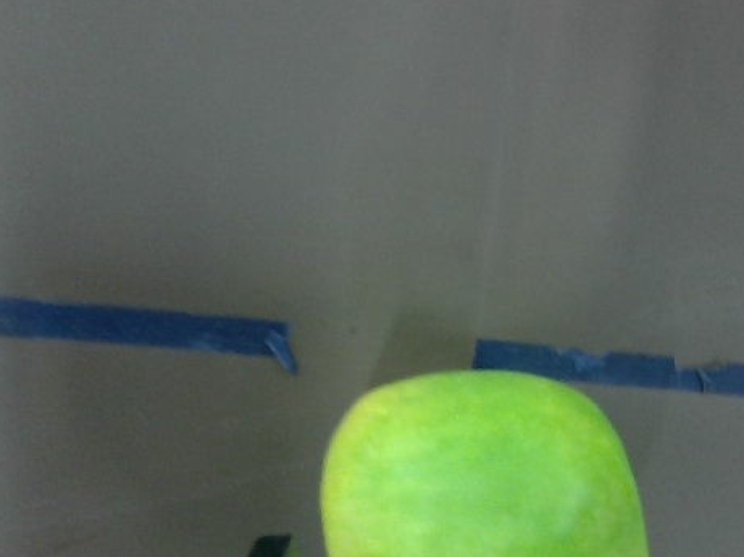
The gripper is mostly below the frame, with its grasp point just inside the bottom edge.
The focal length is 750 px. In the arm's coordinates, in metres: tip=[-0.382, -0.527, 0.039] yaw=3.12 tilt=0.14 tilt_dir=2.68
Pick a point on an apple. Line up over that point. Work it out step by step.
Apple: at (484, 527)
Where the gripper would land: (520, 549)
Gap right in the image ≈ -0.008 m
Gap up in the image ≈ 0.007 m
Image right, in the arm's axes = (cos(yaw), sin(yaw)) = (cos(3.12), sin(3.12)) = (-1.000, 0.022)
Image up, in the arm's axes = (-sin(yaw), cos(yaw)) = (-0.022, -1.000)
Move = gap right × image right + gap up × image up = -0.008 × (-1.000, 0.022) + 0.007 × (-0.022, -1.000) = (0.008, -0.007) m
New position = tip + move = (-0.382, -0.527) + (0.008, -0.007) = (-0.374, -0.534) m
Distance to move = √(0.008² + (-0.007)²) = 0.011 m
Lined up before the move (within 0.02 m)? 0.011 < 0.02, so yes
